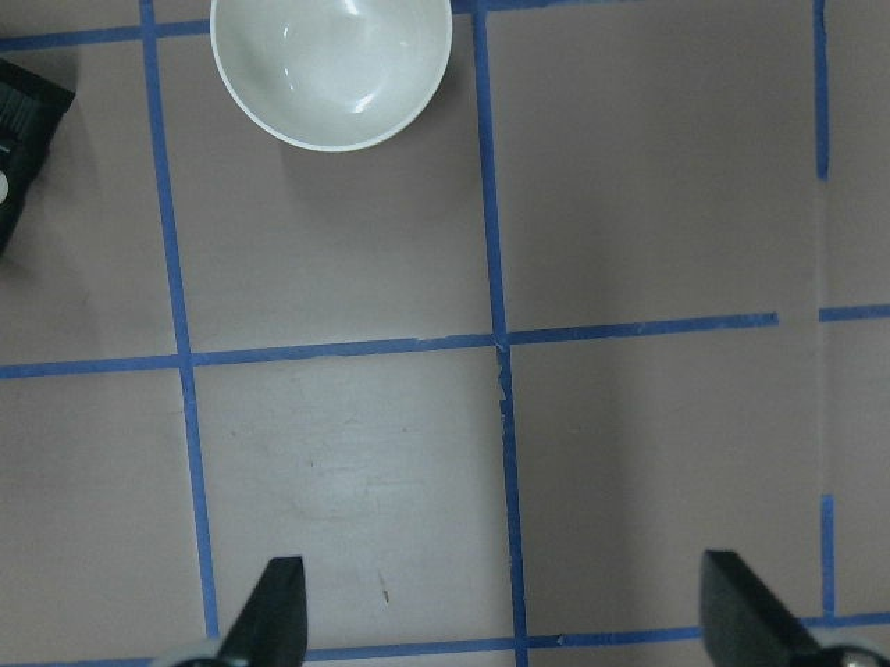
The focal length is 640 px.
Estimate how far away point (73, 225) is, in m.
0.477
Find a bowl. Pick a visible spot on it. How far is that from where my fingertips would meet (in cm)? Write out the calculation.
Where the fingertips would meet: pixel (498, 567), depth ≈ 16.0 cm
Bowl: pixel (331, 75), depth ≈ 46.5 cm
Ahead = object depth − fingertip depth = 46.5 − 16.0 = 30.5 cm
Right of the fingertips ≈ -9.7 cm
Down from the fingertips ≈ -24.6 cm
Total distance = √(ahead² + right² + down²) = √(30.5² + (-9.7)² + (-24.6)²) = 40.4 cm
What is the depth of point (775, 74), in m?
0.461
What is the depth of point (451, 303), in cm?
48.0
